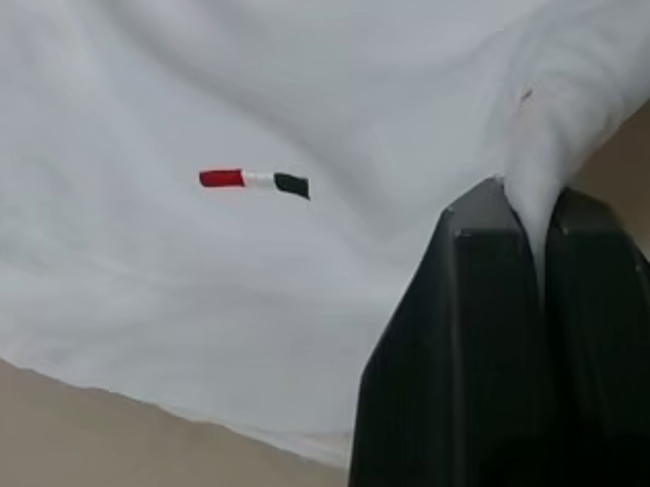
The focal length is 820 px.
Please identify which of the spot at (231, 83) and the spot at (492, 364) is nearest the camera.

the spot at (492, 364)

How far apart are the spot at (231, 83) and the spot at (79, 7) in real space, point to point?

66 mm

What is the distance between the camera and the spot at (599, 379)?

63 mm

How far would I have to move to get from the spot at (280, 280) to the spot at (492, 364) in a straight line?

142 mm

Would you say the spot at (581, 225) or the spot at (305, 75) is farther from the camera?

the spot at (305, 75)

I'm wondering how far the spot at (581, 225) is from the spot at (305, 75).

155 mm

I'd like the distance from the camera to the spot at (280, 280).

204 mm

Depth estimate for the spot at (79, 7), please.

259 mm

